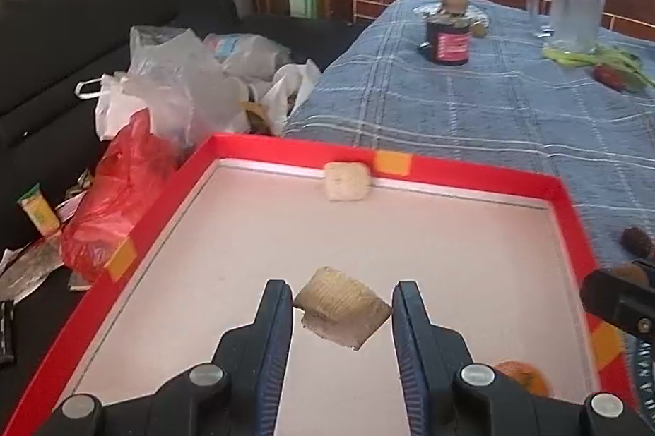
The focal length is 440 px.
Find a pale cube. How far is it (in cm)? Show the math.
Location: (347, 181)
Edges: (322, 182), (373, 182)
Apparent size = 373 - 322 = 51 px
True size ≈ 3.3 cm
Distance = focal length × true size / apparent size = 440 × 3.3 / 51 = 28.5 cm
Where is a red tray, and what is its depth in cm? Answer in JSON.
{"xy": [149, 226], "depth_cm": 23.4}
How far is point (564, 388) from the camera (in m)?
0.178
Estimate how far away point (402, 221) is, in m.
0.277
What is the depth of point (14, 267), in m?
0.630
